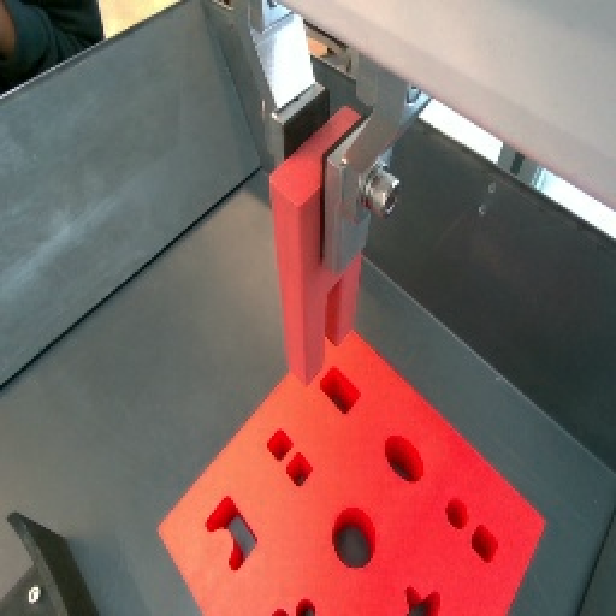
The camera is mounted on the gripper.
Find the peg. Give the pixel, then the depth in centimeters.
(311, 270), 14.2cm

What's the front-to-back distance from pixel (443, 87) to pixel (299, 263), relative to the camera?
6.3cm

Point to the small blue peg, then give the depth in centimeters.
Can't see any small blue peg

